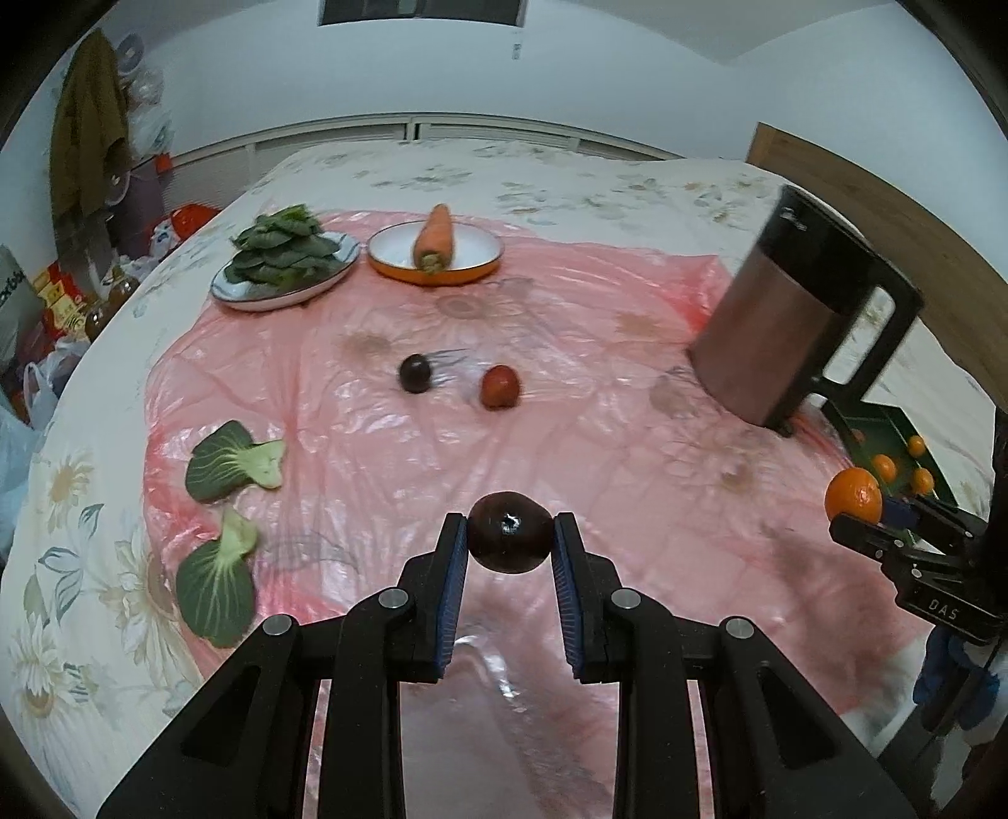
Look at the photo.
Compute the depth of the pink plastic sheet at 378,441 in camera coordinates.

I'd say 25.7cm.

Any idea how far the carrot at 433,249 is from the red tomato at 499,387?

Straight line: 20.0cm.

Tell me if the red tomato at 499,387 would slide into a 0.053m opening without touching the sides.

Yes

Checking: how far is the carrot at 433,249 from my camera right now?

Roughly 38.1cm from the viewpoint.

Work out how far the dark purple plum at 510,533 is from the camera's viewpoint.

Roughly 11.1cm from the viewpoint.

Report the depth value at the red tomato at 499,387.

Maybe 28.8cm.

